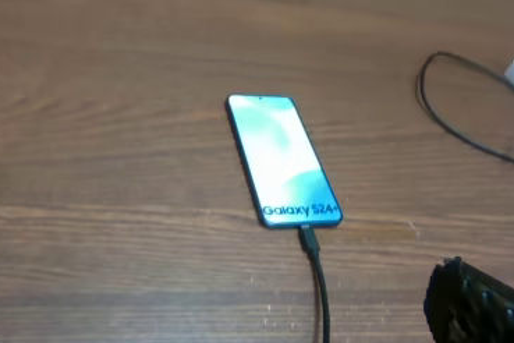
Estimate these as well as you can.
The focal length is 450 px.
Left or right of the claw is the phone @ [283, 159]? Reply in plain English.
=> To grasp the phone @ [283, 159], the jaws have to slide right.
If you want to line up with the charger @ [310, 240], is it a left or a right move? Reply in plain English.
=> Relative to the end effector, the charger @ [310, 240] falls on the right.
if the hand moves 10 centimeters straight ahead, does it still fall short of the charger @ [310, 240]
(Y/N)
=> Y.
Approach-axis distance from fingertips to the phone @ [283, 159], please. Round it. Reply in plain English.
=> The fingertips would draw even with the phone @ [283, 159] after a forward move of 29 centimeters.
